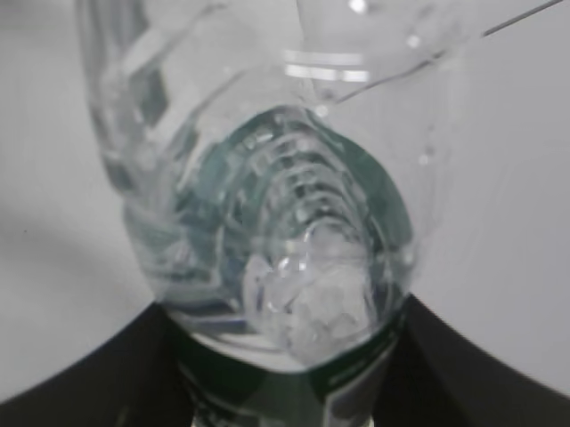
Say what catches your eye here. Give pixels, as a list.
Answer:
- bottle (285, 223)

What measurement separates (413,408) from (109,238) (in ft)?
0.588

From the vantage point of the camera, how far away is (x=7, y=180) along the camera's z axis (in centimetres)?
18.1

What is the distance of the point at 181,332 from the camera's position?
8.4cm

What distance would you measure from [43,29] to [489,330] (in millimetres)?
395

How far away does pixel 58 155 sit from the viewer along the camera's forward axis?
20.6 cm

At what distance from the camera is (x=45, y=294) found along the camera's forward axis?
17.6 cm

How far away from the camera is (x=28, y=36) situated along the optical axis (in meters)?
0.217

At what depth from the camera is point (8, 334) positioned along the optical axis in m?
0.159

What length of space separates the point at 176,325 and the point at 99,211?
0.147m

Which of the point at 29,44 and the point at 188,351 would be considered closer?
the point at 188,351

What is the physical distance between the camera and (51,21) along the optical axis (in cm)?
23.3

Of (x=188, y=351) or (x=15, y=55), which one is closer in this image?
(x=188, y=351)

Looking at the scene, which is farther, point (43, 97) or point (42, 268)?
point (43, 97)

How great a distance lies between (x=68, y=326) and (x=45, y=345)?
12mm

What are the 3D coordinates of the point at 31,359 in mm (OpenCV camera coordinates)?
(-94, 60, 162)

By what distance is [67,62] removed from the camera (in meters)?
0.232

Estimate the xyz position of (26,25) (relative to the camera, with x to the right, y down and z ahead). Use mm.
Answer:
(-129, -85, 219)
